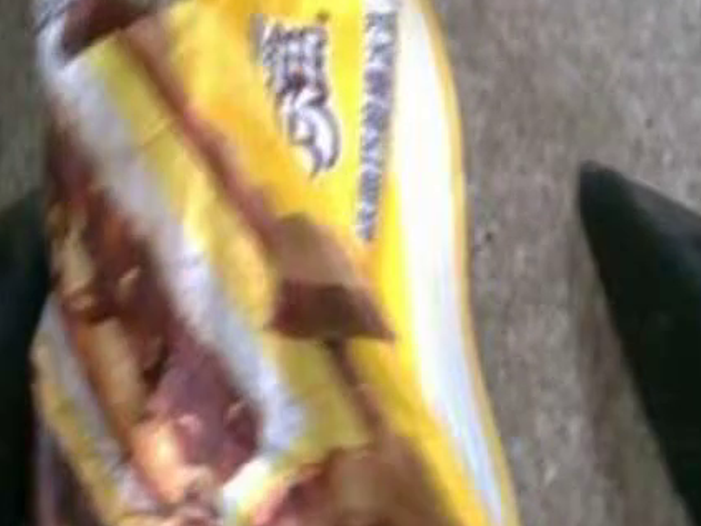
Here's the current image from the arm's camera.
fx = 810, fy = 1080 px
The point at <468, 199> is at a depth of 5.5 inches.
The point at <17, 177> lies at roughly 5.0 inches from the camera.
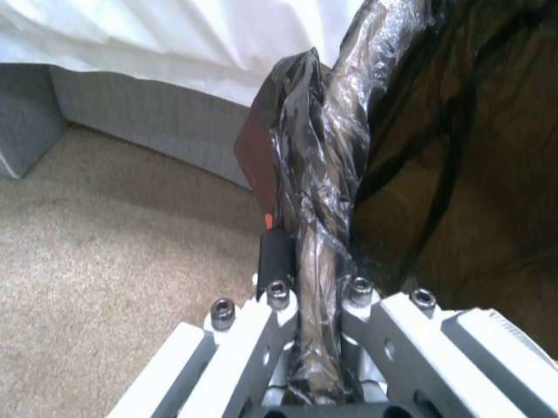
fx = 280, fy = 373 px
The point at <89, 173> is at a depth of 22.8 inches.
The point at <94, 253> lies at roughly 19.8 inches from the camera.
